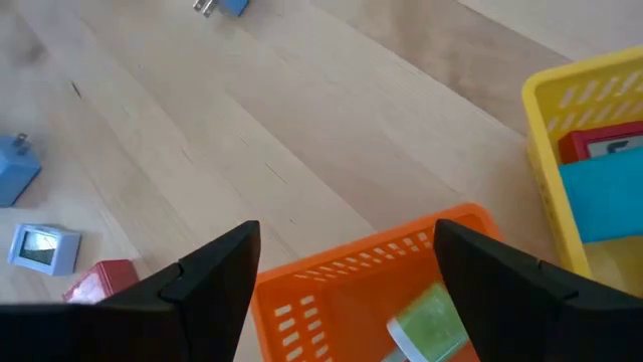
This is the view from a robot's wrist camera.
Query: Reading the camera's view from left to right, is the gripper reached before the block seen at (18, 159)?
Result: No.
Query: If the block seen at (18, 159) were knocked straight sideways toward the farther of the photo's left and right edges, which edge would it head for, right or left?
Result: Right.
